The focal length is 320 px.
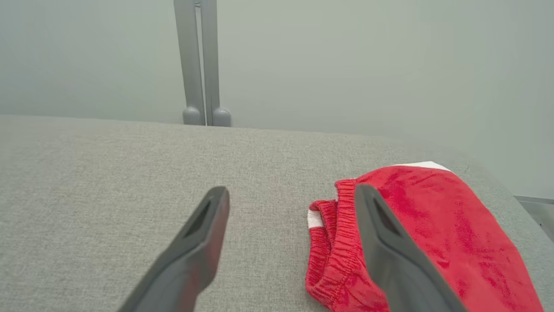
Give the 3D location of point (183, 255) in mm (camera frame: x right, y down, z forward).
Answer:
(-24, 26, 82)

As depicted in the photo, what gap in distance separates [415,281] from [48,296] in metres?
0.247

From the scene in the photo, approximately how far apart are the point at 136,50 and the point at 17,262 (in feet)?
1.697

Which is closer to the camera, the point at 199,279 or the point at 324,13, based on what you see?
the point at 199,279

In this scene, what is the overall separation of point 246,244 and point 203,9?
0.499 metres

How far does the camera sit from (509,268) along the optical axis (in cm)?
24.8

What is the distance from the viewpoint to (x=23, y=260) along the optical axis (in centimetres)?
22.9

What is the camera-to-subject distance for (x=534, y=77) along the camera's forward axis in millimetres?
713

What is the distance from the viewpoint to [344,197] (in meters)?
0.258

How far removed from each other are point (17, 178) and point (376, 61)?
2.092ft

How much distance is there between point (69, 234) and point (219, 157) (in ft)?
0.520

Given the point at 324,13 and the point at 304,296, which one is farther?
the point at 324,13

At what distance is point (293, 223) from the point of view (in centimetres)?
29.0

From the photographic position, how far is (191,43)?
0.643 metres

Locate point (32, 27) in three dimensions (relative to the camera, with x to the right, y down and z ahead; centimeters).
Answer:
(-46.9, -24.6, 60.8)

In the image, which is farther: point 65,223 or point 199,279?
point 65,223

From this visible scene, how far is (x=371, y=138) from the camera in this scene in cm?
43.6

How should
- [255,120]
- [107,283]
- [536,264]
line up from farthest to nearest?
[255,120] > [536,264] > [107,283]

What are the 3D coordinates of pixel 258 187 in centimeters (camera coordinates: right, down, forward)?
(-1.9, 3.3, 32.3)

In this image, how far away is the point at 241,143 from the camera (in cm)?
38.5

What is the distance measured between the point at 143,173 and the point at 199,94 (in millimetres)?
423

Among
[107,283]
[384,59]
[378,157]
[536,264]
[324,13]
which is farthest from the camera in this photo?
[384,59]

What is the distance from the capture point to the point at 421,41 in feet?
2.155
